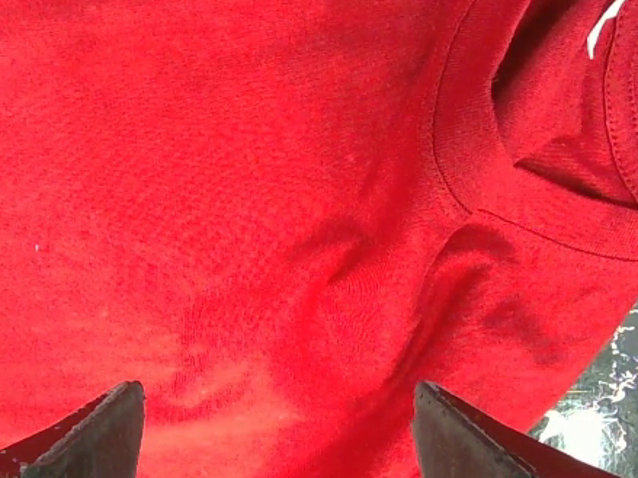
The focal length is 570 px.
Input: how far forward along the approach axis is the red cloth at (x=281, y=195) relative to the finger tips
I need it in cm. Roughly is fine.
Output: 9 cm
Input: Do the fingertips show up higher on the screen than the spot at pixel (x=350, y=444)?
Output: yes
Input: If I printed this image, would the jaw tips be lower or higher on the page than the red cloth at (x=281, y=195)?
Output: lower
